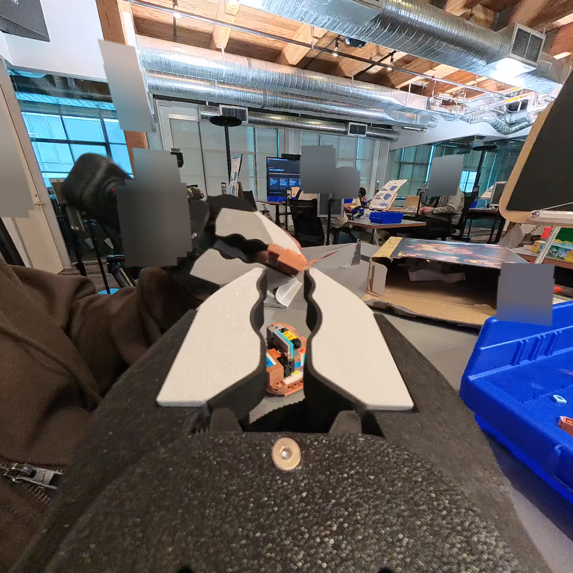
Work out whether the spot at 94,94 or the spot at 504,3 is the more distant one.
=> spot at 94,94
Relative to the camera, is the spot at 361,72 farther off than the spot at 488,422?
=> Yes
What distance separates the spot at 233,261 from the camera in m? No need to be exact.
=> 0.2
Quick one: depth of the spot at 72,124 in m? No need to be exact.
=> 4.5
